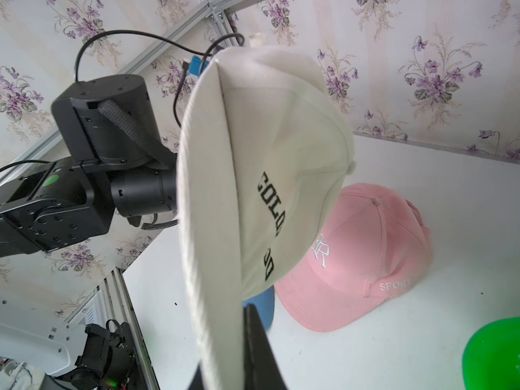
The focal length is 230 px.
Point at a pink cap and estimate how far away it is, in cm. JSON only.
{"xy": [367, 259], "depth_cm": 34.6}
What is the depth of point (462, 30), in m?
0.372
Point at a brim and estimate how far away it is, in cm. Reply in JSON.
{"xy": [323, 309], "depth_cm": 38.4}
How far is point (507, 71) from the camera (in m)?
0.364
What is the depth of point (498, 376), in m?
0.234
